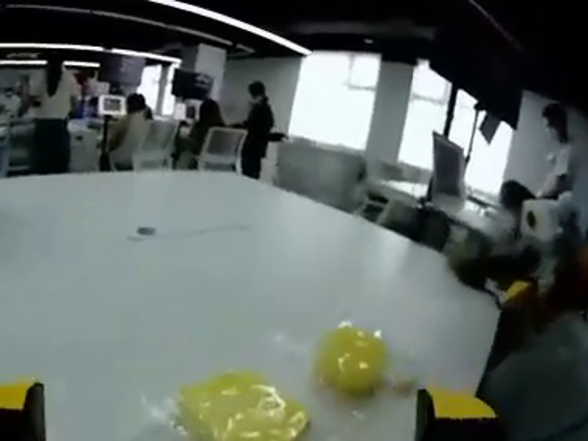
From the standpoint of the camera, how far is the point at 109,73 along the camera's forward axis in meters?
2.76

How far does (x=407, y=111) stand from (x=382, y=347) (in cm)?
498.5

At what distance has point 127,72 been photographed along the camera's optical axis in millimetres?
2938

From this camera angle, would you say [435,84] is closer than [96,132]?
No

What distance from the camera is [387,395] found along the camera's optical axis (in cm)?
30.7

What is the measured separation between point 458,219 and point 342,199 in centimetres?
89.6

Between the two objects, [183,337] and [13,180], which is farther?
[13,180]

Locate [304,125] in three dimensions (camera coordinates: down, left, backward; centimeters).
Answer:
(-171.1, -23.4, -576.3)

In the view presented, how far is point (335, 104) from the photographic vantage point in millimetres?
5389

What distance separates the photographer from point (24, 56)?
4.04m

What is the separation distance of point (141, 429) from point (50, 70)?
2.96 m

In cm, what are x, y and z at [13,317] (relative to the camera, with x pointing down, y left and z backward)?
(10.8, 30.4, -25.1)

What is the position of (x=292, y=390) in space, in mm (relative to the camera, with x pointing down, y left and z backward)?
(165, -4, -291)

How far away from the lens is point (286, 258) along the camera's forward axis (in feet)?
2.02

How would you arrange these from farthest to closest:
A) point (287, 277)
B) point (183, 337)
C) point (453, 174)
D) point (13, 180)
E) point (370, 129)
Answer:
point (370, 129) > point (453, 174) > point (13, 180) > point (287, 277) > point (183, 337)

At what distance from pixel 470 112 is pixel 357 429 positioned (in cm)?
479.2

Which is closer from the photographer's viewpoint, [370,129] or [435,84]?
[435,84]

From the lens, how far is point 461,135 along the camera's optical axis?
409.5 centimetres

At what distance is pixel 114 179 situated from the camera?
92.4 cm

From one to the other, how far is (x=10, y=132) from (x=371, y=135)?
4.86 meters

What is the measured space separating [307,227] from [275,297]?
395 millimetres

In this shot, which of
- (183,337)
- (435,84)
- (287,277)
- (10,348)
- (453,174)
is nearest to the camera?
(10,348)

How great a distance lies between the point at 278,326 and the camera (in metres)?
0.40
